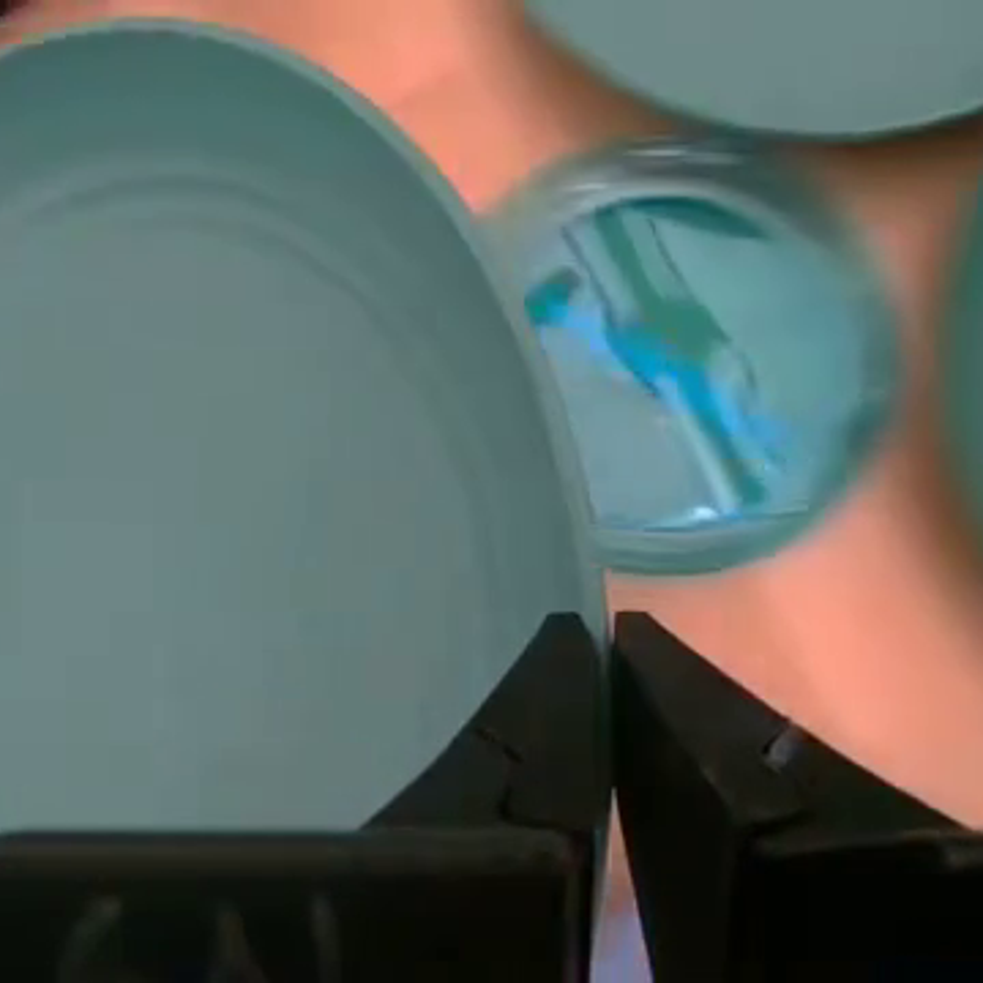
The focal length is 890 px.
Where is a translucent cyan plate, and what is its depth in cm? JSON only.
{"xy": [694, 282], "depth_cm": 31.5}
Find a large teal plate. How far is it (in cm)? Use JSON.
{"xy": [110, 528], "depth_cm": 16.9}
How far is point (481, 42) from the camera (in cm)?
34.1
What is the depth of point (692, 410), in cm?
30.6
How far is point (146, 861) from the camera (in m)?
0.035
